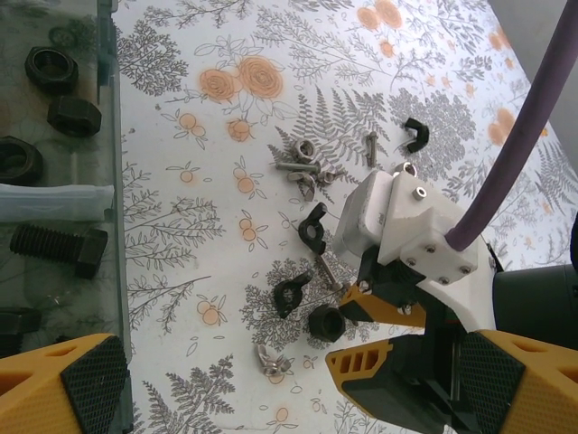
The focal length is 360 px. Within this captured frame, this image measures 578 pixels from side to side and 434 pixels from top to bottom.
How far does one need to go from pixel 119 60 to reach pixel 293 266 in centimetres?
18.9

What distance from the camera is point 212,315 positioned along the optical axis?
227mm

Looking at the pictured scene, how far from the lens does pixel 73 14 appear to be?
0.233 m

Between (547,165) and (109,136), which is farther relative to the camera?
(547,165)

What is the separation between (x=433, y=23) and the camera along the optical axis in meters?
0.451

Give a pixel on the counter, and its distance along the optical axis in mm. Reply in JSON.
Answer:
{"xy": [452, 54], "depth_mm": 452}

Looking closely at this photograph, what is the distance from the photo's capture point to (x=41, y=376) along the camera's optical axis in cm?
6.8

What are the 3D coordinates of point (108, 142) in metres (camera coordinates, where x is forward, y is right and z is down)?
(0.223, -0.111, -0.047)

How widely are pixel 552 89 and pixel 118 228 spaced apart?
0.562 feet

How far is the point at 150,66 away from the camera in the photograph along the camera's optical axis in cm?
25.1

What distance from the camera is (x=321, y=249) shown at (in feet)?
0.891

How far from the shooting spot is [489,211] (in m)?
0.105

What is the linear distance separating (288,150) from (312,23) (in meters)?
0.145

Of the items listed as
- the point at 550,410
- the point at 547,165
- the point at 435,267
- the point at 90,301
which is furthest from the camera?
the point at 547,165

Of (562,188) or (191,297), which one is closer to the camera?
(191,297)

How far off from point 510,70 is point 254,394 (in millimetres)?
565

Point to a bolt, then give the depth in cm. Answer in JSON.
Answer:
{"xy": [59, 249], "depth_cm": 17.8}

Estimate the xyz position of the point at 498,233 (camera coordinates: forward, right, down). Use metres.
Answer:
(0.397, 0.241, 0.019)

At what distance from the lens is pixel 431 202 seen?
15.3cm
